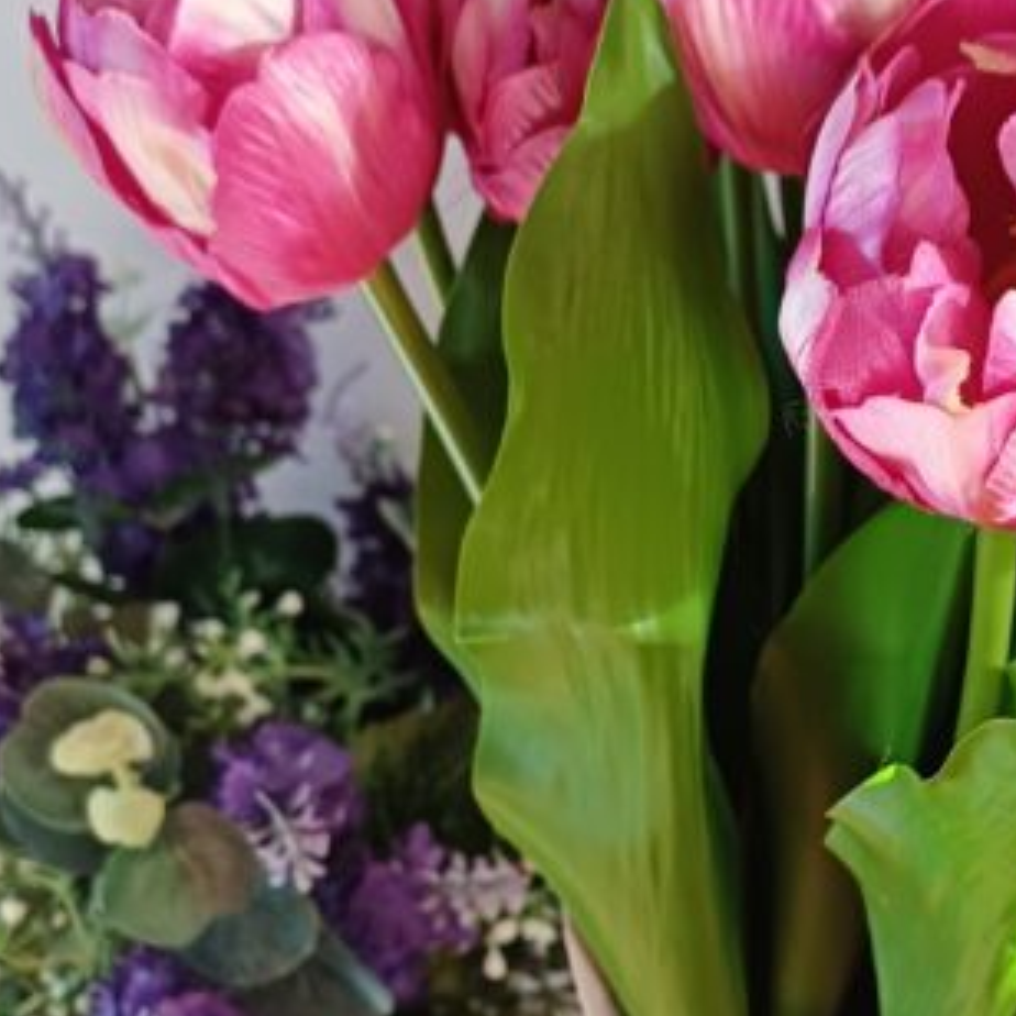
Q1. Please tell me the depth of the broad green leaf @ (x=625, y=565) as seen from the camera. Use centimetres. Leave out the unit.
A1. 68.5

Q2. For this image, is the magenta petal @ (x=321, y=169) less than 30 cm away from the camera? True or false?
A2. false

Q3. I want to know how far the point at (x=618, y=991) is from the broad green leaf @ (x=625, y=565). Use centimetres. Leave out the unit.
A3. 11.8

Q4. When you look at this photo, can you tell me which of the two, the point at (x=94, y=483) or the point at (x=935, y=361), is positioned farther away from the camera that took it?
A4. point at (x=94, y=483)

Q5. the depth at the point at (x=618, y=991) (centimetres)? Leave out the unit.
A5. 76.5

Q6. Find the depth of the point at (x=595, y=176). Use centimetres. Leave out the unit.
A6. 65.8

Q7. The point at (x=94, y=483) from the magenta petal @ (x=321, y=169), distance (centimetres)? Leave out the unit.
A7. 27.6

